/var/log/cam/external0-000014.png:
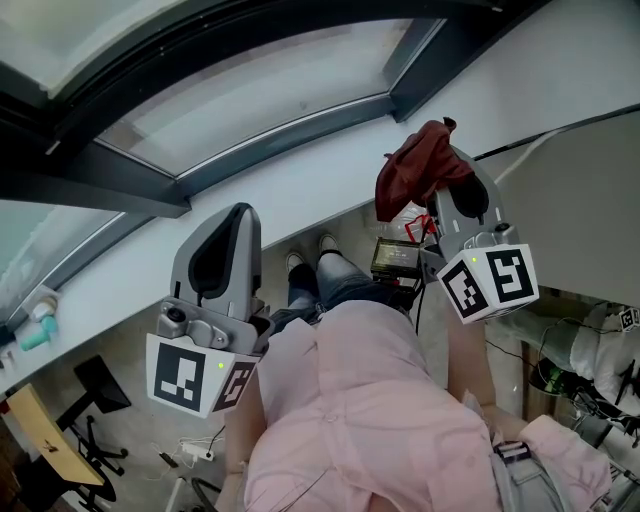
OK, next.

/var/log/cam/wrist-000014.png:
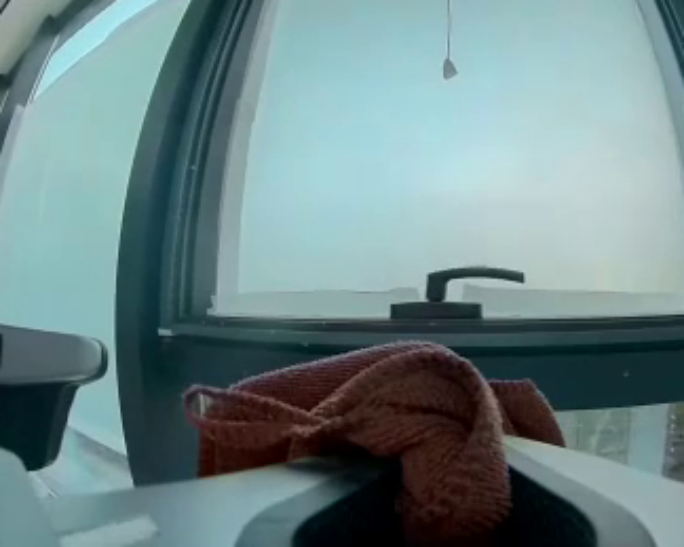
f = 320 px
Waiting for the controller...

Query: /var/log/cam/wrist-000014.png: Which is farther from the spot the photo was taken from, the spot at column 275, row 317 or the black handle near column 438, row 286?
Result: spot at column 275, row 317
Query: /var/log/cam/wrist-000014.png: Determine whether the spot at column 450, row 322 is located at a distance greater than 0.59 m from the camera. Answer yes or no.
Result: no
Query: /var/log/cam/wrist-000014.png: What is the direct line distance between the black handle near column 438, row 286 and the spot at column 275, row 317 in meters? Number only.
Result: 0.231
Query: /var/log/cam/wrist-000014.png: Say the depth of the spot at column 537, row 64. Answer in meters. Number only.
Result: 0.387
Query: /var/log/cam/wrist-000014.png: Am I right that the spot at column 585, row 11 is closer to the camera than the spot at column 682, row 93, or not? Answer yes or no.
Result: no
